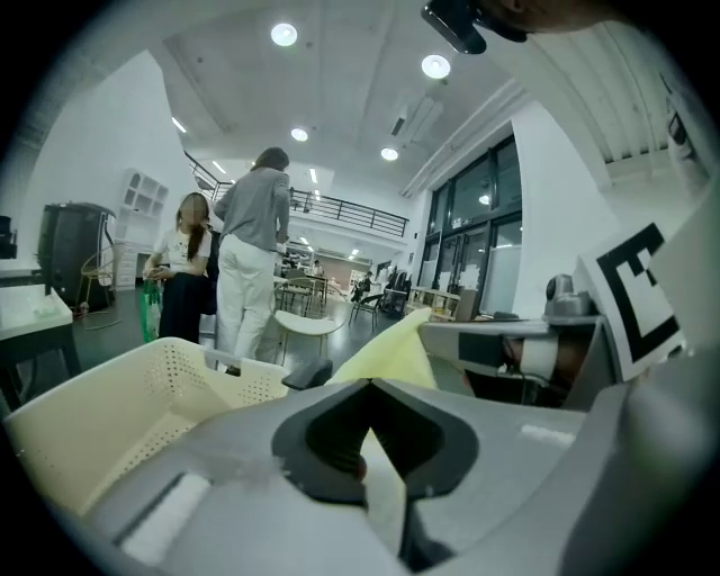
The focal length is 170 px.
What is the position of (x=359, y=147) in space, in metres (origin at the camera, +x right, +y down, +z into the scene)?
(-0.216, -4.764, 4.518)

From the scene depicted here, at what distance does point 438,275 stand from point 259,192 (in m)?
4.419

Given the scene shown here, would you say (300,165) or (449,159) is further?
(300,165)

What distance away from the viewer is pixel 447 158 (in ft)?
12.034

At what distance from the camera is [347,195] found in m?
5.853

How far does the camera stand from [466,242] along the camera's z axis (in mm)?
3479

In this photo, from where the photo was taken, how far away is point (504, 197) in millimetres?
2481

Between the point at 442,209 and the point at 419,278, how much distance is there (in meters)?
2.268

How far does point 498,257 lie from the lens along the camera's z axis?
2586mm

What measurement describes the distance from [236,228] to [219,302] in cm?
48.5

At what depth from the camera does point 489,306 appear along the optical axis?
2.660 m

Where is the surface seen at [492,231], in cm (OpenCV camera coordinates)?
(241.6, -121.9, 272.3)

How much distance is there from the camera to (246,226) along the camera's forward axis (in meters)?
0.861

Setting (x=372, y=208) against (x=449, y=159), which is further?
(x=372, y=208)

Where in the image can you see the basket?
(114, 411)

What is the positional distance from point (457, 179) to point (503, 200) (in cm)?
212.7

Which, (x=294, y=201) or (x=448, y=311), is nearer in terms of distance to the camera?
(x=448, y=311)

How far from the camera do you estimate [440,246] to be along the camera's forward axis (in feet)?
14.340

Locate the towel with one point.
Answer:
(388,359)
